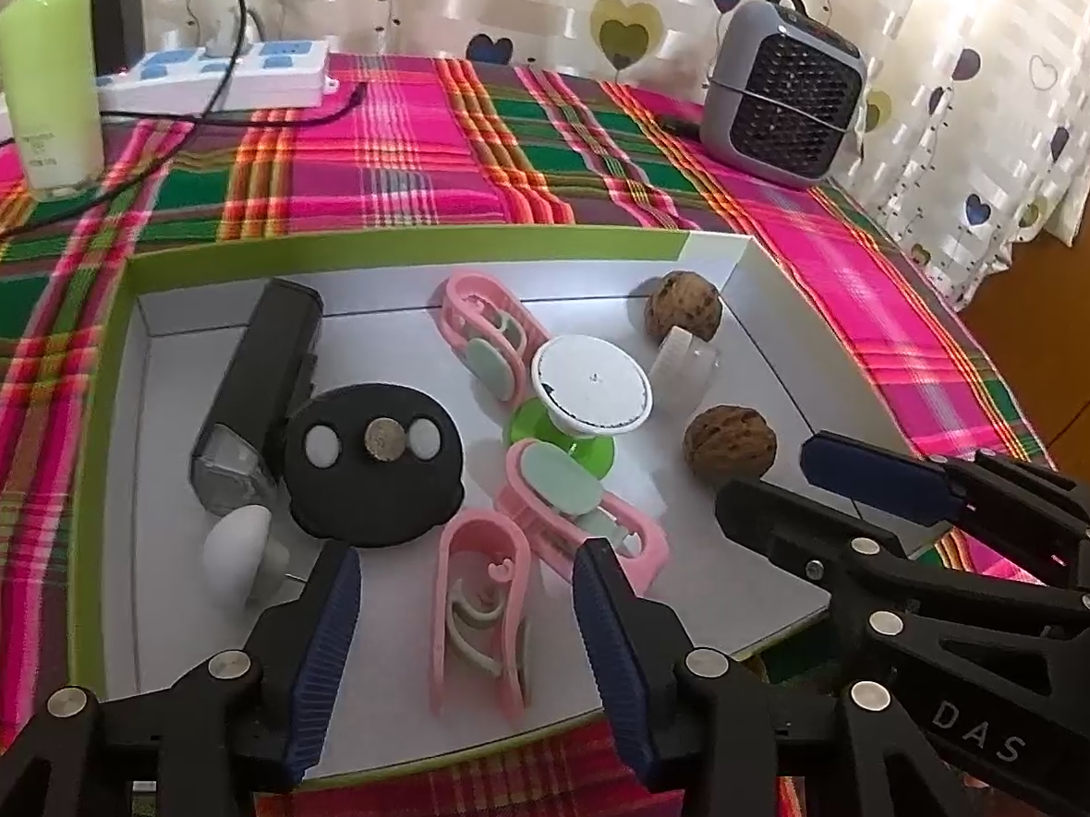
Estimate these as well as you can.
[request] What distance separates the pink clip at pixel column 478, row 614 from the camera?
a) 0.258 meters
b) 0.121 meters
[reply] b
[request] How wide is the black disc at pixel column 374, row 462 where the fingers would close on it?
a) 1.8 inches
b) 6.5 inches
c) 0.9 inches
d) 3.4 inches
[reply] a
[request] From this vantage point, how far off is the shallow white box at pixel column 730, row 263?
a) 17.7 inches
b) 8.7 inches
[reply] b
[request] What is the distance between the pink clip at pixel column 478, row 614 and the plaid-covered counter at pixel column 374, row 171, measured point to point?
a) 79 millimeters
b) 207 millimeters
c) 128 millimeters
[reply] b
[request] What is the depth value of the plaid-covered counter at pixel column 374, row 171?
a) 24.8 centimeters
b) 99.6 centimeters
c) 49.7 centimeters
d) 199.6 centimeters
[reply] a
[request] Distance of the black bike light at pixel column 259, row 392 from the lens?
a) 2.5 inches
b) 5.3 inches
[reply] b
